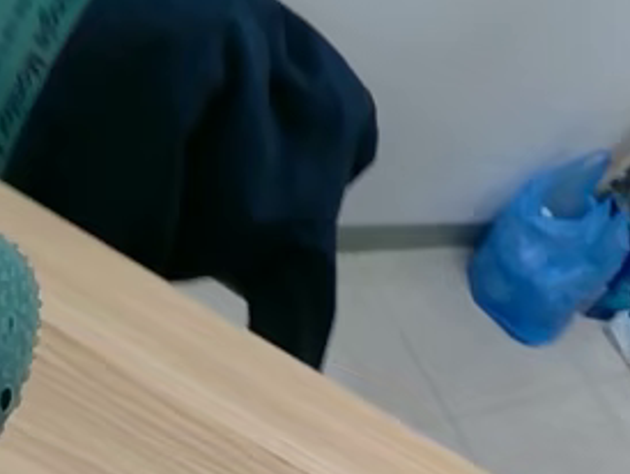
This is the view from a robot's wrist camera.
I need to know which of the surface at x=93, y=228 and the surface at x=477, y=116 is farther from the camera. The surface at x=477, y=116
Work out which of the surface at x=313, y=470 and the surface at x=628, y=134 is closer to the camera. The surface at x=313, y=470
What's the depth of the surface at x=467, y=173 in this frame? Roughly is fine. 180 cm
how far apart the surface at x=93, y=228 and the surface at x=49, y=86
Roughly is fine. 10 cm
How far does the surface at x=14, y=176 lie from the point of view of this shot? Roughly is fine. 58 cm
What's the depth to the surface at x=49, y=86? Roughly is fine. 56 cm
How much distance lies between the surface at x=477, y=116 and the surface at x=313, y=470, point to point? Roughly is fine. 123 cm
